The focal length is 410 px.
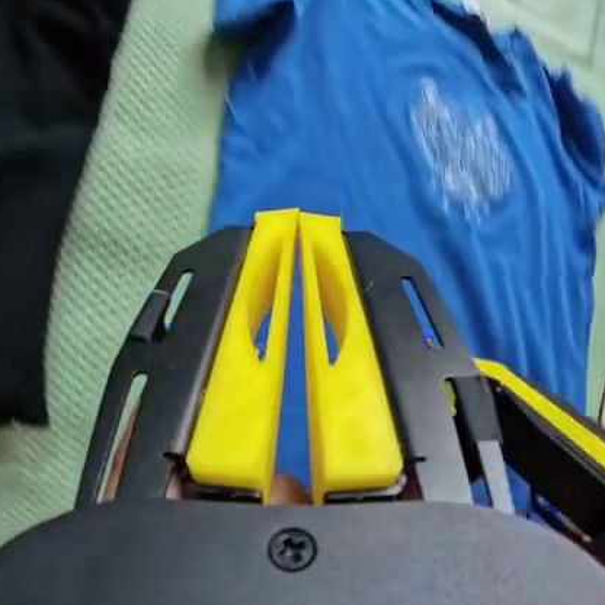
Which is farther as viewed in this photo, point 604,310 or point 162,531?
point 604,310

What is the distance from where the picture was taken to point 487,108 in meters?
0.364

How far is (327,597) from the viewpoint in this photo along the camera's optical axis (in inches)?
1.87

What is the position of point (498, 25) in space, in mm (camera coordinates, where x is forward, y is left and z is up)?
(399, -252, 339)

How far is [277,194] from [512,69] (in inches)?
13.38

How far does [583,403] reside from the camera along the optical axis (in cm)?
39.2

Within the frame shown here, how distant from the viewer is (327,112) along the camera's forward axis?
0.910 ft

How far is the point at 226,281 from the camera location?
9.6 centimetres

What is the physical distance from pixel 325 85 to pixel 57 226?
0.698 feet

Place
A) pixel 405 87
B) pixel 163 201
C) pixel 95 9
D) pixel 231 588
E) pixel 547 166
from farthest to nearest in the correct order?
pixel 547 166 → pixel 405 87 → pixel 163 201 → pixel 95 9 → pixel 231 588

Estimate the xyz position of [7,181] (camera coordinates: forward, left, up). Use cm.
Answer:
(15.7, 14.0, 5.2)

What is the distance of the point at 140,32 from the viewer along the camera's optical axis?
21.5cm

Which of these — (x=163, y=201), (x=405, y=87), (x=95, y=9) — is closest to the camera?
(x=95, y=9)

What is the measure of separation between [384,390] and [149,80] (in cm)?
24.0

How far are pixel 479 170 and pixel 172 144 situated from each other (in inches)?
10.76

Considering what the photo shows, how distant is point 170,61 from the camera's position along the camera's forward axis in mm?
227

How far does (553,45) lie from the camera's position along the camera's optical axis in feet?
1.518

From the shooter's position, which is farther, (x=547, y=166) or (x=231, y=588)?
(x=547, y=166)

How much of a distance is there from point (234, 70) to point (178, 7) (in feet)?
0.207

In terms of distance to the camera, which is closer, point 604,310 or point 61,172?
point 61,172

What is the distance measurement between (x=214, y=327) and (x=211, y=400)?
0.017m

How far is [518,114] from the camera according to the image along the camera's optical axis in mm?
390

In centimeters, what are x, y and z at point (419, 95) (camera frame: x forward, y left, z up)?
(32.2, -10.6, 18.1)
